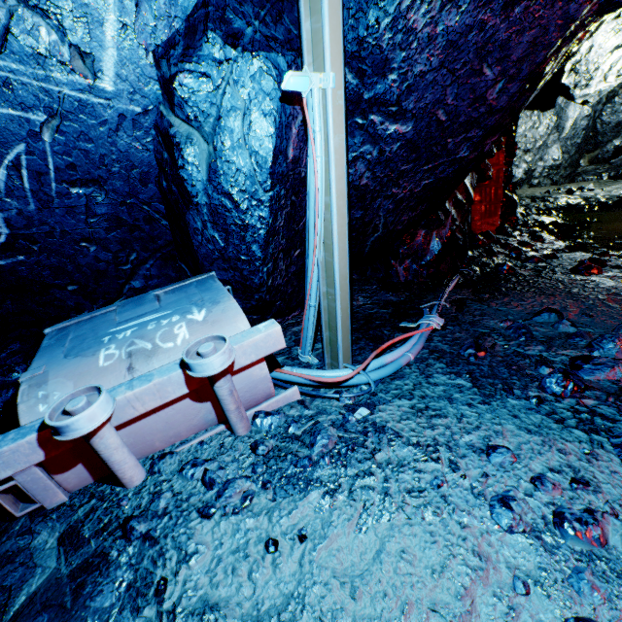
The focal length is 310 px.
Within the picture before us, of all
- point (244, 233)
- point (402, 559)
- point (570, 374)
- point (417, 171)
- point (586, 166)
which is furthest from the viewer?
point (586, 166)

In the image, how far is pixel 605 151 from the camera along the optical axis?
41.1 ft

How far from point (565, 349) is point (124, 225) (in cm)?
371

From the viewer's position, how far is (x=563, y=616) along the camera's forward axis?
3.35 ft

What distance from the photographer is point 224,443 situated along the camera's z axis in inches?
76.9

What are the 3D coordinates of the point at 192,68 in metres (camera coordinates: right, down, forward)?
(-0.75, -1.54, 1.97)

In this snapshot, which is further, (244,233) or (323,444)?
(244,233)

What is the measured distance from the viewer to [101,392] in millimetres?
1545

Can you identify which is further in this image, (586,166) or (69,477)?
(586,166)

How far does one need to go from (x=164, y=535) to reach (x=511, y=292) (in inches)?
155

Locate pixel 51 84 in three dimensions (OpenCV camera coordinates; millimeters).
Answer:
(-1543, -1347, 1846)

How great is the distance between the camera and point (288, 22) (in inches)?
80.9

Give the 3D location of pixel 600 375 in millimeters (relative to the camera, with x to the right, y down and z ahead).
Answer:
(1892, 423, 2035)

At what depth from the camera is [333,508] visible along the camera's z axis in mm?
1475

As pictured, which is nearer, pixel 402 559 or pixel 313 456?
pixel 402 559

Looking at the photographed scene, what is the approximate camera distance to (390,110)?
91.1 inches

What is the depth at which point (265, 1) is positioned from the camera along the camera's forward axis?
1977mm

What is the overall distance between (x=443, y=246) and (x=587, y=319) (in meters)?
1.70

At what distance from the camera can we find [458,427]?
1814 millimetres

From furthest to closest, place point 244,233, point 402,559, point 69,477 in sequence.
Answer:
point 244,233
point 69,477
point 402,559

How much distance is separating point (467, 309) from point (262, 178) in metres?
2.47

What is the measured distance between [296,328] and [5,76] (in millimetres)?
2788

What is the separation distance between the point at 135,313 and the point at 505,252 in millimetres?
5359
